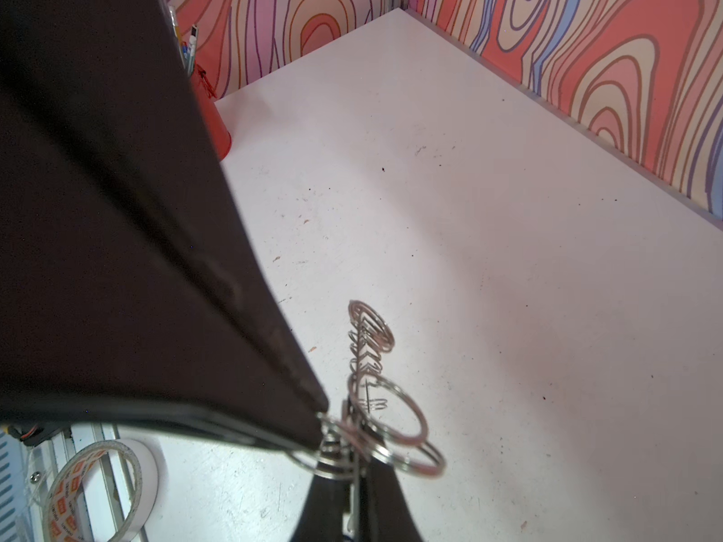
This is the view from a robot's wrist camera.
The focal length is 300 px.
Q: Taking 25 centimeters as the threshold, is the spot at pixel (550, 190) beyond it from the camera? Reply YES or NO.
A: YES
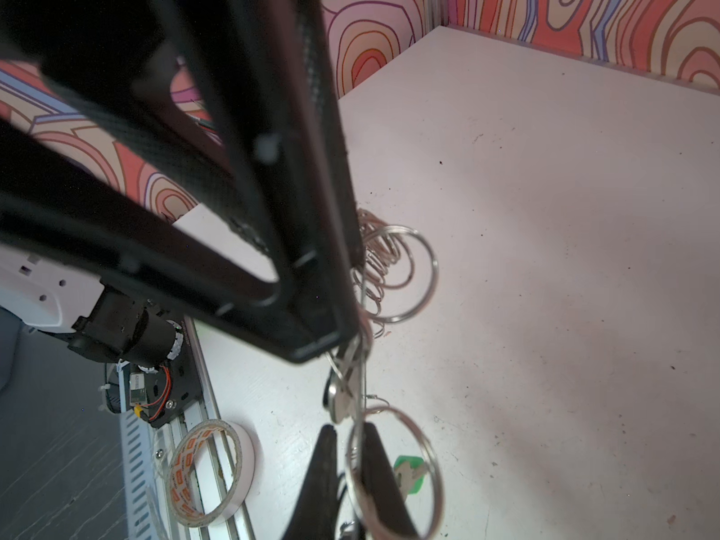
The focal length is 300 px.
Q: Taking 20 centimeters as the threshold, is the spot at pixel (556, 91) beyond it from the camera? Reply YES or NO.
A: YES
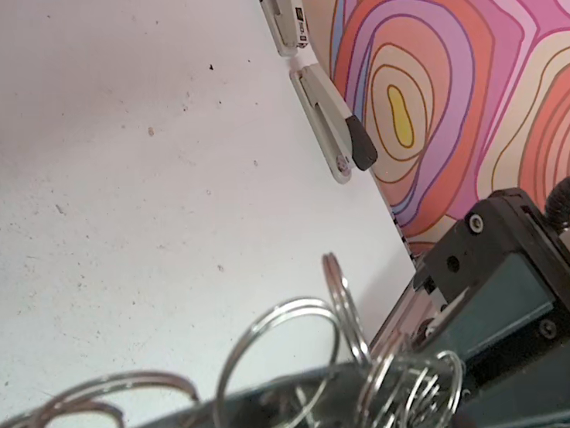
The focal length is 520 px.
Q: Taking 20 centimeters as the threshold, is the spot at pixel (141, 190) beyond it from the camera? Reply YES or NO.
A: YES
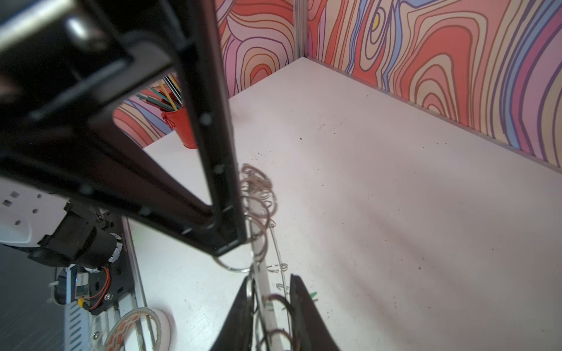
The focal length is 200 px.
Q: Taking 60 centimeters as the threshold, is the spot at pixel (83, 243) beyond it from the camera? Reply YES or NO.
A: NO
